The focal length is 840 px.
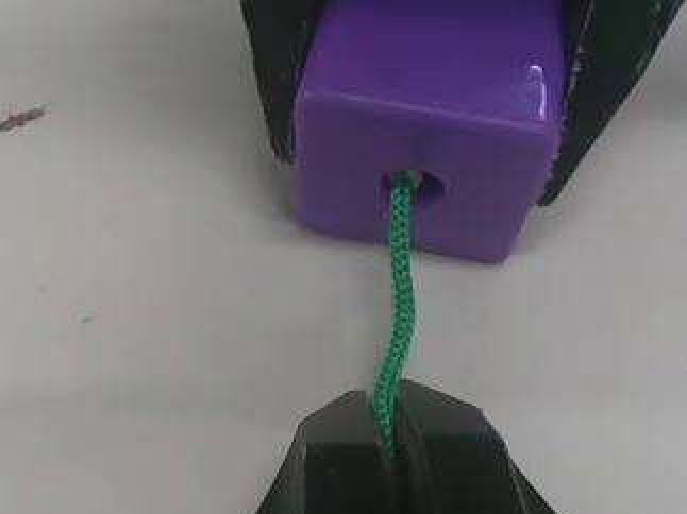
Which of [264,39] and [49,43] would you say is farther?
[49,43]

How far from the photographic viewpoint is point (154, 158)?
123mm

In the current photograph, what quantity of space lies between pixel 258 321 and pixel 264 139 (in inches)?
1.16

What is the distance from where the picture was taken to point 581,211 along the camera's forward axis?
11.8 centimetres

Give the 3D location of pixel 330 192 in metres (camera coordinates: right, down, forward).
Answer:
(-0.002, -0.008, 0.106)

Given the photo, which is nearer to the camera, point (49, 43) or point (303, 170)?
point (303, 170)

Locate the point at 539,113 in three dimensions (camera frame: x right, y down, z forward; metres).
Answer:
(0.021, -0.015, 0.093)

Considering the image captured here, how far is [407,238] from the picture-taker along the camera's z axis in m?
0.105

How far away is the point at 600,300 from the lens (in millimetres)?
111

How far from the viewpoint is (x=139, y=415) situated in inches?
4.00

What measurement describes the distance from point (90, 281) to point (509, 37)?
2.42 inches

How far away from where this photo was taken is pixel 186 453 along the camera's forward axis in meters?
0.099

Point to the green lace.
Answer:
(403,287)

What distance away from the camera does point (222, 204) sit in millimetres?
118

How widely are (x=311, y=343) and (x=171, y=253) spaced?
0.024 metres

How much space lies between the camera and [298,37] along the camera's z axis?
0.099 m

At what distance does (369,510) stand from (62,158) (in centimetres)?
7.9
